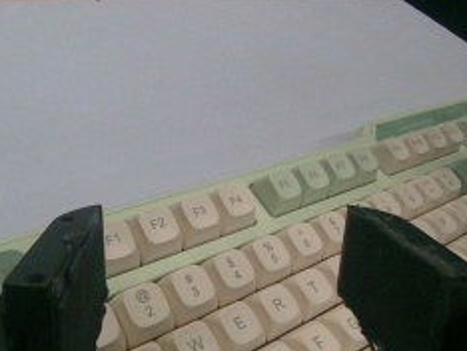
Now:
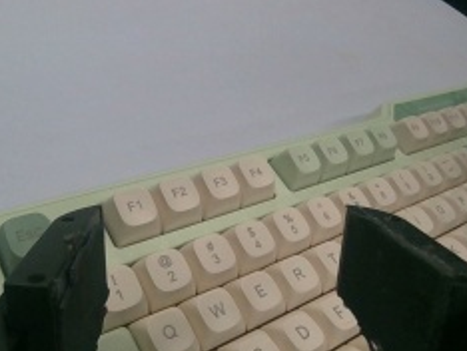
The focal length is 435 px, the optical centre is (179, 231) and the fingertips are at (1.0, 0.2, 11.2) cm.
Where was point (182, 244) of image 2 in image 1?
[160, 276]
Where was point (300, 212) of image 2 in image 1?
[280, 240]
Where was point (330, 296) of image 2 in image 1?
[310, 325]
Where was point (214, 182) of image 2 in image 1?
[193, 212]
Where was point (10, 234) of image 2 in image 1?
out of view
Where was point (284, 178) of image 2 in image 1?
[265, 204]
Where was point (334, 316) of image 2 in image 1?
[314, 346]
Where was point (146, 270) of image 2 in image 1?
[124, 305]
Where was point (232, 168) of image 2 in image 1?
[212, 197]
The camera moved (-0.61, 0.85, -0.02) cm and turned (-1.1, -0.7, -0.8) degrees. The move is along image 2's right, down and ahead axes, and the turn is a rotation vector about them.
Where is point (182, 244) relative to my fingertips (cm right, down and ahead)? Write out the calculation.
In image 1: (160, 276)
Lens distortion: small
Without the rotation = (160, 276) rotated by (1.1, 0.7, 0.8) degrees = (165, 267)
Shift in y = 267 - 244 = 23 px
Pixels from centre = 267 - 231 = 36 px
Depth = (focal length * move down - pixels from centre * move ahead) / shift = (435 * 0.85 - 36 * (-0.02)) / 23 = (369.75 - (-0.72)) / 23 = 370.47 / 23 = 16.1 cm
Right of the camera = (x - centre x) * depth / focal length = (182 - 179) * 16.1 / 435 = 0.1 cm
Down from the camera = (y - centre y) * depth / focal length = (244 - 231) * 16.1 / 435 = 0.5 cm
Offset = (right, down, depth) - fingertips = (0.1, 0.5, 16.1) - (1.0, 0.2, 11.2) = (-0.9, 0.3, 4.9) cm
Between the fingers? no
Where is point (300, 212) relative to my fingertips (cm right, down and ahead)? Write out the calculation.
In image 1: (280, 240)
Lens distortion: small
Without the rotation = (280, 240) rotated by (1.1, 0.7, 0.8) degrees = (286, 233)
Shift in y = 233 - 212 = 21 px
Pixels from centre = 233 - 231 = 2 px
Depth = (focal length * move down - pixels from centre * move ahead) / shift = (435 * 0.85 - 2 * (-0.02)) / 21 = (369.75 - (-0.04)) / 21 = 369.79 / 21 = 17.6 cm
Right of the camera = (x - centre x) * depth / focal length = (300 - 179) * 17.6 / 435 = 4.9 cm
Down from the camera = (y - centre y) * depth / focal length = (212 - 231) * 17.6 / 435 = -0.8 cm
Offset = (right, down, depth) - fingertips = (4.9, -0.8, 17.6) - (1.0, 0.2, 11.2) = (3.9, -1.0, 6.4) cm
Between the fingers? no
